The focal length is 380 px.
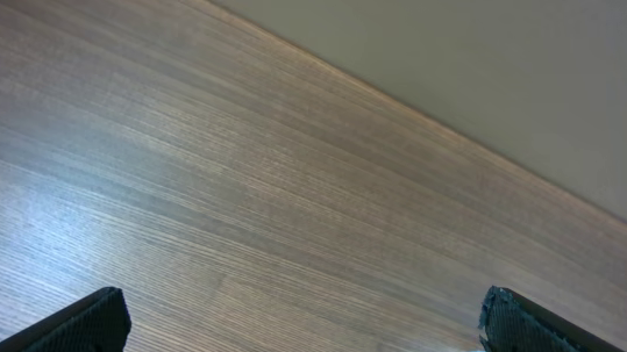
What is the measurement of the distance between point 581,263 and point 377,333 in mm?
309

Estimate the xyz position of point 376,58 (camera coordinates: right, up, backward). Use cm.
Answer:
(7.5, 14.0, -45.0)

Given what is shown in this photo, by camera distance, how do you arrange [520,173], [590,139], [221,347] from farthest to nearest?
[520,173] → [590,139] → [221,347]

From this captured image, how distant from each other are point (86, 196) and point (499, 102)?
447 millimetres

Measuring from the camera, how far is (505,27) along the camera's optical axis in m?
0.35

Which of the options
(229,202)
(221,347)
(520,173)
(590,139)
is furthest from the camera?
(520,173)

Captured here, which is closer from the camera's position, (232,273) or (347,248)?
(232,273)

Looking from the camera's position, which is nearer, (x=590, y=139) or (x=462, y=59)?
(x=462, y=59)

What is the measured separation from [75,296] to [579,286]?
0.56 meters

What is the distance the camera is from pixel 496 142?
19.68 inches

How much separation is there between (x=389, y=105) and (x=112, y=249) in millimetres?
351

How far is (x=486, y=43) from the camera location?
14.86 inches

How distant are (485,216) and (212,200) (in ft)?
1.08

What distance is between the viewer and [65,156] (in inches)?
13.61

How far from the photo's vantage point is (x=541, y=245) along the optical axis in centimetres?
48.0

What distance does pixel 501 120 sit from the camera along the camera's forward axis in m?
0.46

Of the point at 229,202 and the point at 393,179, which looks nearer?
the point at 229,202

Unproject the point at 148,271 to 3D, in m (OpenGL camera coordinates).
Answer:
(-0.147, -0.085, -0.334)

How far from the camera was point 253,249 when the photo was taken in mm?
369

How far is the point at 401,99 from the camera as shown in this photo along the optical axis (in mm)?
492

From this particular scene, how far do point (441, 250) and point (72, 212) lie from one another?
378 mm

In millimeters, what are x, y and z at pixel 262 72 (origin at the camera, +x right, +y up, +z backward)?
(-60, 122, -443)

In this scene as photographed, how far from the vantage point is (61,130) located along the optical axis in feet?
1.16
